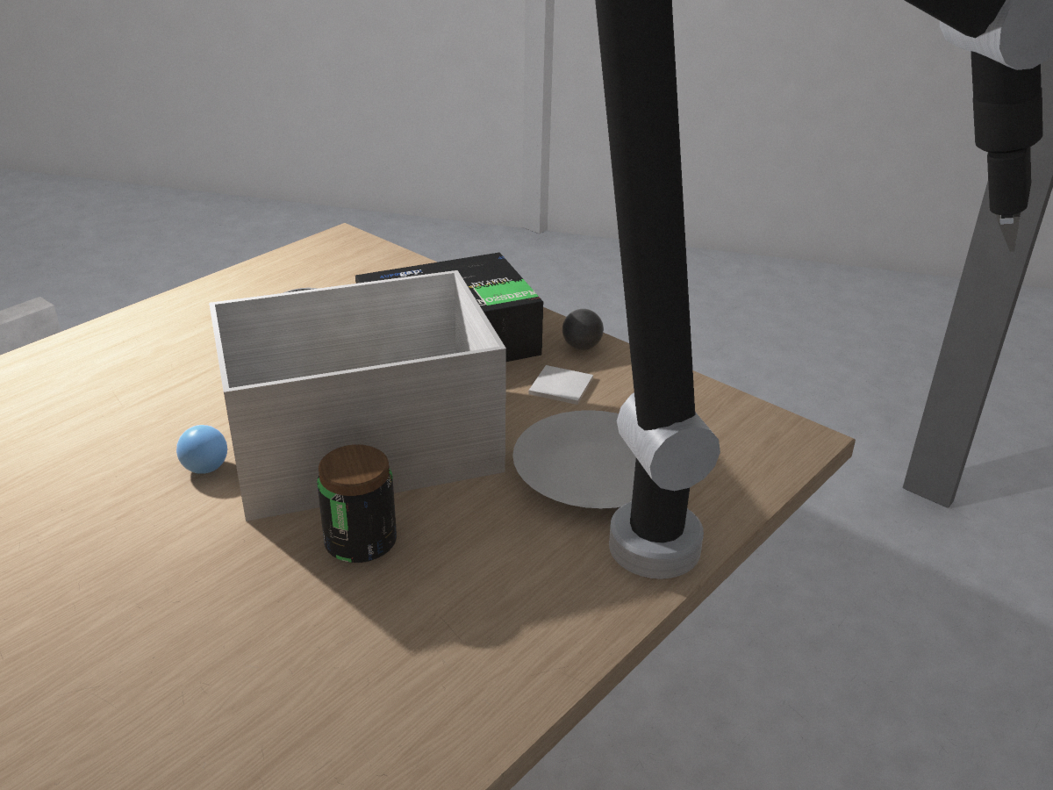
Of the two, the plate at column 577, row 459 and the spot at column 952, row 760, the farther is the spot at column 952, row 760.
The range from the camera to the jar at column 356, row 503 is 1.03 m.
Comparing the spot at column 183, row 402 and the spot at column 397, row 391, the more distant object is the spot at column 183, row 402.
